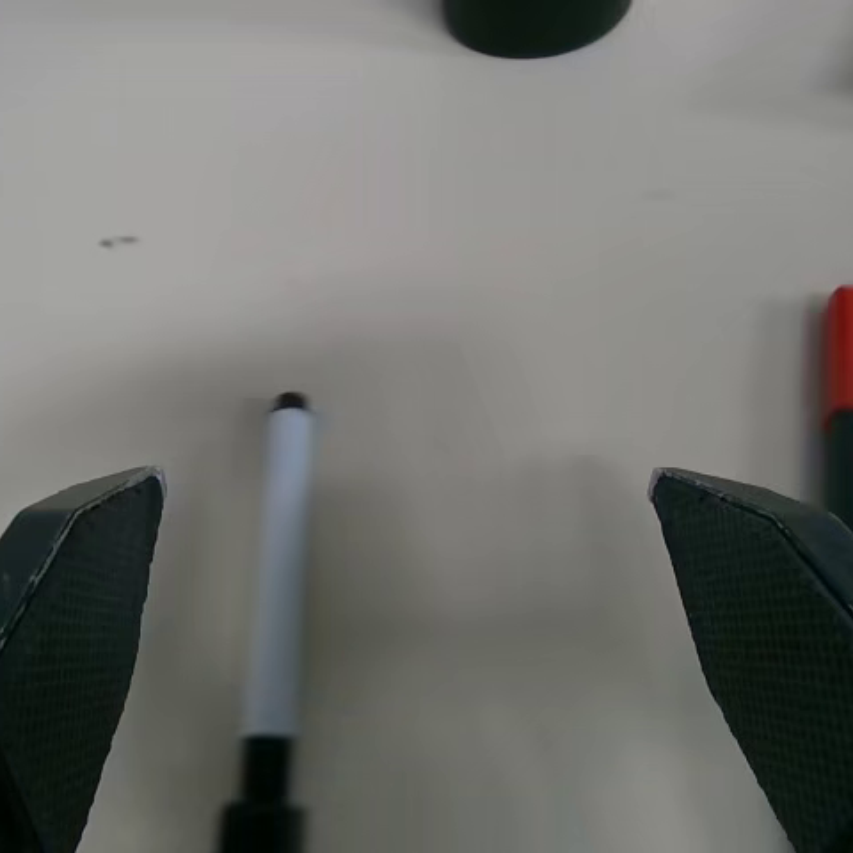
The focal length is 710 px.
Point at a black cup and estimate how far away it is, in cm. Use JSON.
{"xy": [500, 27], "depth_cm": 20.3}
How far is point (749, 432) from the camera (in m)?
0.133
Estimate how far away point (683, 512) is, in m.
0.093
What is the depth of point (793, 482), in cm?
12.8
